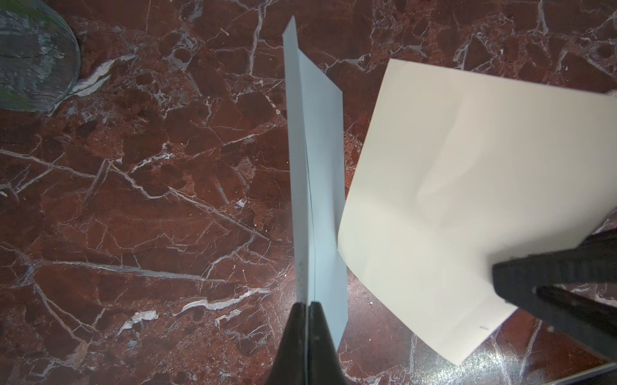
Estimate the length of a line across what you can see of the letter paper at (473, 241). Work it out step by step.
Real size ≈ 15.1 cm
Opposite edges: (453, 363), (501, 78)
Size in the image = √((501 − 453)² + (363 − 78)²) = 289 px
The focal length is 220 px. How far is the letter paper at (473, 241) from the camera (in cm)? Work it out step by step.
Depth = focal length × real size / size in the image = 220 × 15.1 / 289 = 11.5 cm
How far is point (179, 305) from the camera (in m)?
0.28
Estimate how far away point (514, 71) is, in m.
0.30
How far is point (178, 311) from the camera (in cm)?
28.0
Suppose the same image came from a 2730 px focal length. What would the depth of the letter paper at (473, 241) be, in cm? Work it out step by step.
Depth = focal length × real size / size in the image = 2730 × 15.1 / 289 = 142.6 cm
